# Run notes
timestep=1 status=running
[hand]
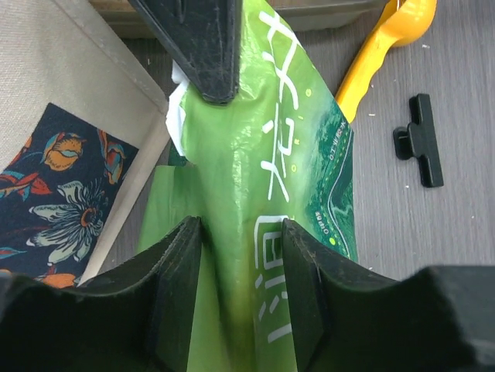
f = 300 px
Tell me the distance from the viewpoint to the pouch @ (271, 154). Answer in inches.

5

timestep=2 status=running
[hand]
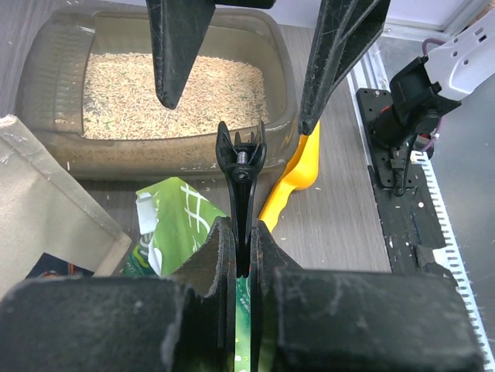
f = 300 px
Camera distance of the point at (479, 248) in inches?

19

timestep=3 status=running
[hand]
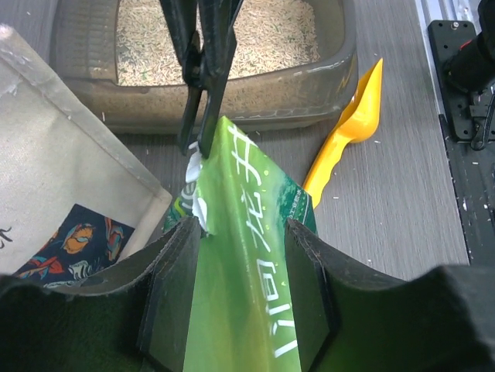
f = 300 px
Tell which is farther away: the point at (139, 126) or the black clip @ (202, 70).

point at (139, 126)

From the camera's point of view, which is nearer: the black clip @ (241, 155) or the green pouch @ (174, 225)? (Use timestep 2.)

black clip

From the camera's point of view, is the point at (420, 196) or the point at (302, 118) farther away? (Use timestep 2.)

point at (420, 196)

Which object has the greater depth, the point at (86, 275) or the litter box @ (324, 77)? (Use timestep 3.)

litter box @ (324, 77)

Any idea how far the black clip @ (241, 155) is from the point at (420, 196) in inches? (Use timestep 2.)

18

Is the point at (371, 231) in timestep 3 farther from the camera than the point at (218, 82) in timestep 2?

No

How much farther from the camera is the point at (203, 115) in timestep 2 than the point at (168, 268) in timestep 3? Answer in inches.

15

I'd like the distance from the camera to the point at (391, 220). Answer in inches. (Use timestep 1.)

12

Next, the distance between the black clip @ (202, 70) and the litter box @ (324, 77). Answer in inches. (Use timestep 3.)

7

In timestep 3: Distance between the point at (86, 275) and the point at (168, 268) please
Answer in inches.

8

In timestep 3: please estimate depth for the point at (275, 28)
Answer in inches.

17

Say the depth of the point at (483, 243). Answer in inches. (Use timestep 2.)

19

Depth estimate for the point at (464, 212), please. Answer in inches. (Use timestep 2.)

20

